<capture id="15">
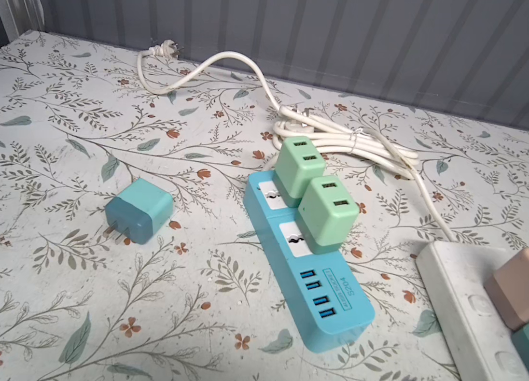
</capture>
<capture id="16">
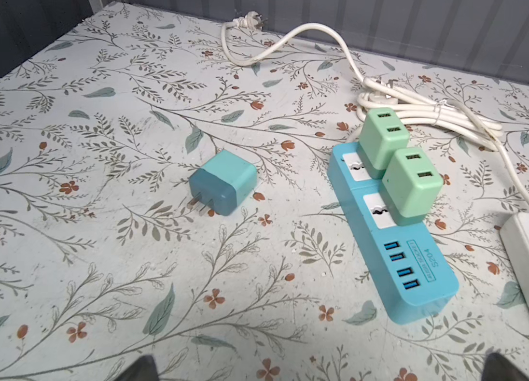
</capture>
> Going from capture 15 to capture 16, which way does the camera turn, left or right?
Left.
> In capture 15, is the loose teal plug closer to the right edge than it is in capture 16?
No.
